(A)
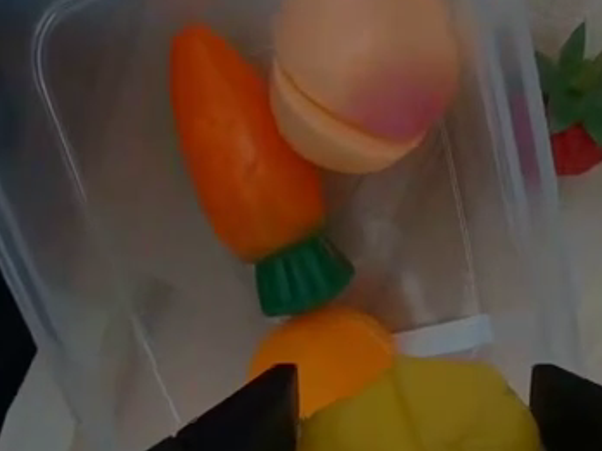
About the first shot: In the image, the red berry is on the right.
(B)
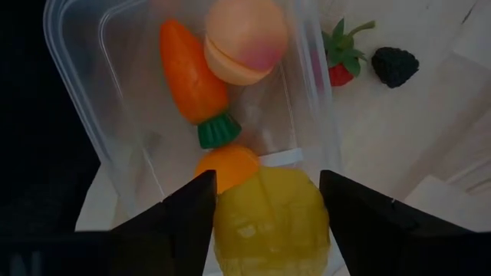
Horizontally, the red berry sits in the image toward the right.
